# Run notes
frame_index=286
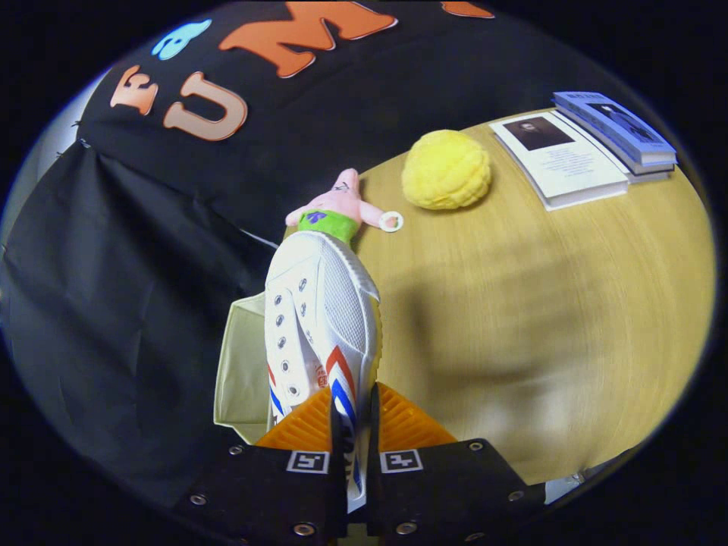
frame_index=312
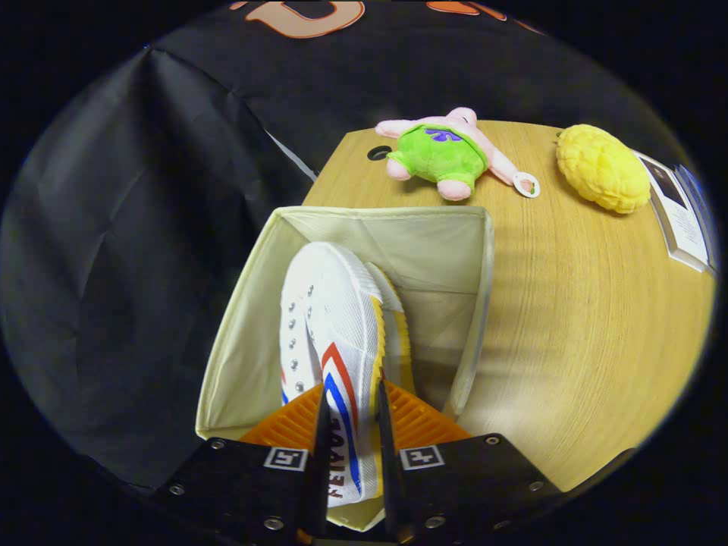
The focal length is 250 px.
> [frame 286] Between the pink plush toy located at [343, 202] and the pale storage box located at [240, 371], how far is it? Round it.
Approximately 44 cm.
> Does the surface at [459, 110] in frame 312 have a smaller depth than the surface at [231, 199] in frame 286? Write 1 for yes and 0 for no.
1
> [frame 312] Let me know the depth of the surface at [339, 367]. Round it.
Approximately 13 cm.
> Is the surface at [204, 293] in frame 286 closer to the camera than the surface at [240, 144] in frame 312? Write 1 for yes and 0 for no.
0
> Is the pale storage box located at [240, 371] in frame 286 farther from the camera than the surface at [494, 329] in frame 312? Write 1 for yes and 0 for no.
1
